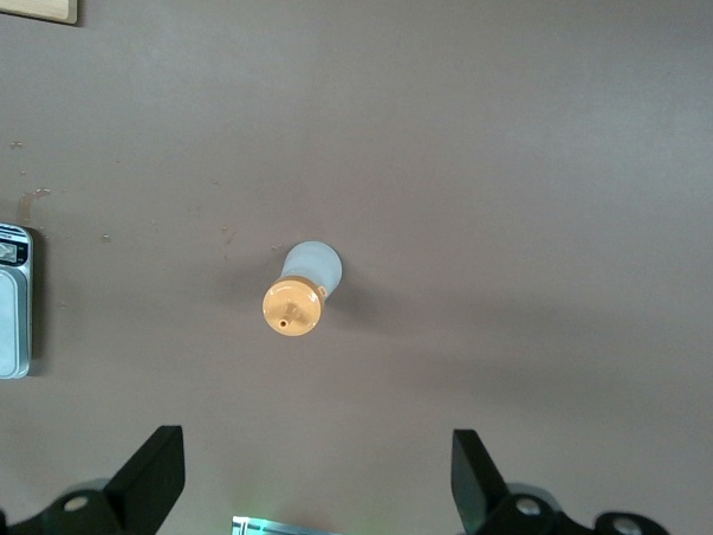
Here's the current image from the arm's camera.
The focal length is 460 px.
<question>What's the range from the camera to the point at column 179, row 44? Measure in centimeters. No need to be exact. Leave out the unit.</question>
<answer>51</answer>
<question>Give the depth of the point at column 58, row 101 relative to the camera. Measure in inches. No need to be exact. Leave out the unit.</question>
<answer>21</answer>
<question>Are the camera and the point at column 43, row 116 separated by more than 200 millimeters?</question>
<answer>yep</answer>
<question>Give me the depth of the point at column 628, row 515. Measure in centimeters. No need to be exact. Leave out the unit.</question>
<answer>10</answer>
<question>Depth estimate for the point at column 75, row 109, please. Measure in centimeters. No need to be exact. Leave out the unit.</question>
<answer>53</answer>
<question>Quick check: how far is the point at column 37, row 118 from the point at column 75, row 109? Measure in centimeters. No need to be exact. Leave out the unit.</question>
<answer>5</answer>
